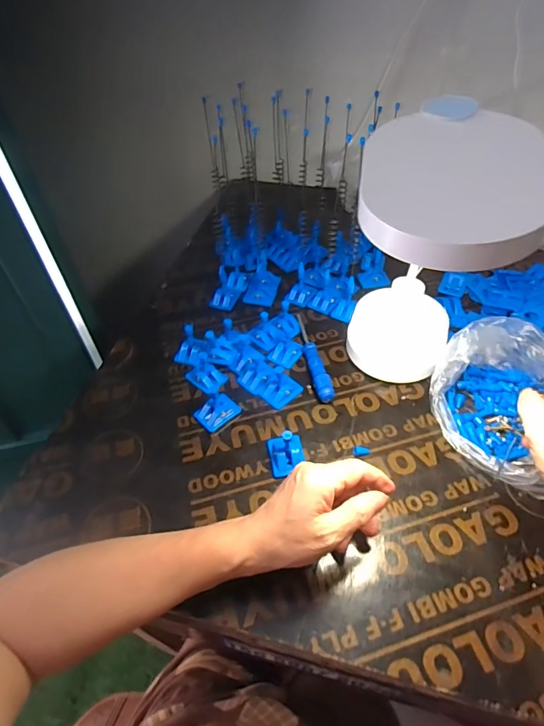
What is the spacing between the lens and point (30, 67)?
23.70 inches

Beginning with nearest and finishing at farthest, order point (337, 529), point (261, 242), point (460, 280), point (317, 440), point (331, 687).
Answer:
point (337, 529) < point (317, 440) < point (331, 687) < point (460, 280) < point (261, 242)

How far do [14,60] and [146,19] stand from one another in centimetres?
30.5

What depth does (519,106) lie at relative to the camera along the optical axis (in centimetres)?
78.9

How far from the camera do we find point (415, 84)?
0.76 m

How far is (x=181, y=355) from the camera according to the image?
1.801 feet

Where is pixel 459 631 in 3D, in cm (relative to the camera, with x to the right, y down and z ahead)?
(14.9, 21.3, 33.6)

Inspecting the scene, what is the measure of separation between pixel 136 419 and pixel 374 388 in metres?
0.28

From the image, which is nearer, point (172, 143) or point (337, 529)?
point (337, 529)

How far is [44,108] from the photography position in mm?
641

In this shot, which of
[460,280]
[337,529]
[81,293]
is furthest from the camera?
[81,293]

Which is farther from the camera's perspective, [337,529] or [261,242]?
[261,242]

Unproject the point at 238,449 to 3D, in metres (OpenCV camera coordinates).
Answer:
(-0.037, 0.093, 0.456)

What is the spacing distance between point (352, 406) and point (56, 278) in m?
0.52

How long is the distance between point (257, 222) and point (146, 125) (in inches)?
15.08

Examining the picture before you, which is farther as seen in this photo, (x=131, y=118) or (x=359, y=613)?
(x=131, y=118)

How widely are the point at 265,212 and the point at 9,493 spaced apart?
514 mm

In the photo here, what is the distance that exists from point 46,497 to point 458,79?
93.8 cm

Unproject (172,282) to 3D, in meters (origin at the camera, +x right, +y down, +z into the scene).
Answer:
(-0.159, -0.128, 0.671)

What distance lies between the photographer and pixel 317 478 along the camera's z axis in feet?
1.08

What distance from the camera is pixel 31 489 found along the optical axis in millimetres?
434

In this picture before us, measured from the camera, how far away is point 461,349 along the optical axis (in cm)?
42.7

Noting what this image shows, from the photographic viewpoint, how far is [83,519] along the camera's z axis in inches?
16.42
